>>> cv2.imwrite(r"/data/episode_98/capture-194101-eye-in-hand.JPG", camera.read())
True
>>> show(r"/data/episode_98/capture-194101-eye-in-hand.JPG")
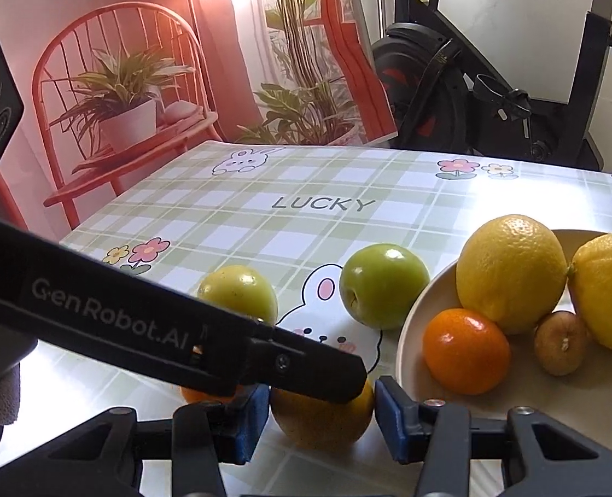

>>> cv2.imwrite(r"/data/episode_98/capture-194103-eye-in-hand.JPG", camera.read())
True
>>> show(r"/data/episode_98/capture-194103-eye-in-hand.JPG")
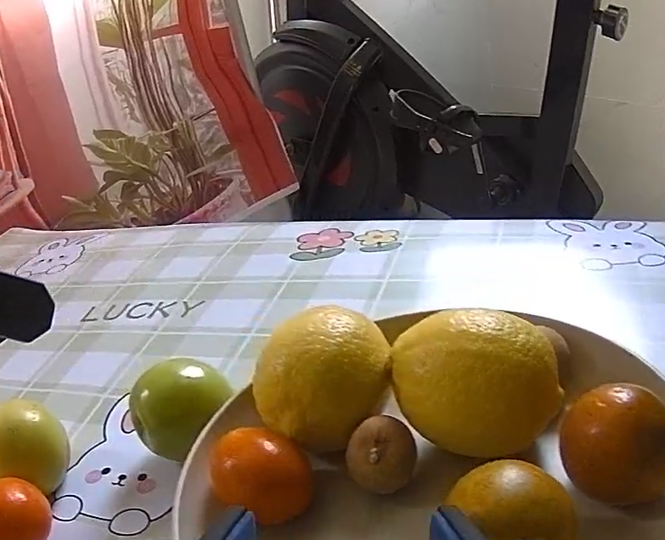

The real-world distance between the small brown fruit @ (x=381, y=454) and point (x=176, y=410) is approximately 8.8 centimeters.
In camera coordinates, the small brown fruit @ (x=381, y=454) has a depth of 21.3 centimeters.
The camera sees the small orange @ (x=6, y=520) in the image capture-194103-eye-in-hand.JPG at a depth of 21.1 centimeters.
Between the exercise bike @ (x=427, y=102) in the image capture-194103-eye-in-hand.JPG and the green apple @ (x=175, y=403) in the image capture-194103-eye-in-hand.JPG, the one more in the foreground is the green apple.
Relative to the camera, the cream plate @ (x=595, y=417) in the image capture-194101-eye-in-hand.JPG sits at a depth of 13.0 centimeters.
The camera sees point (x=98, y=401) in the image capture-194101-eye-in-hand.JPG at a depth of 20.8 centimeters.
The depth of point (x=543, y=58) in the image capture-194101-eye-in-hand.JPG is 97.4 centimeters.
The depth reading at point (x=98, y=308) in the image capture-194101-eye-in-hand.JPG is 6.9 centimeters.
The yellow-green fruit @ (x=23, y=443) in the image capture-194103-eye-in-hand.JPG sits 24.4 centimeters from the camera.
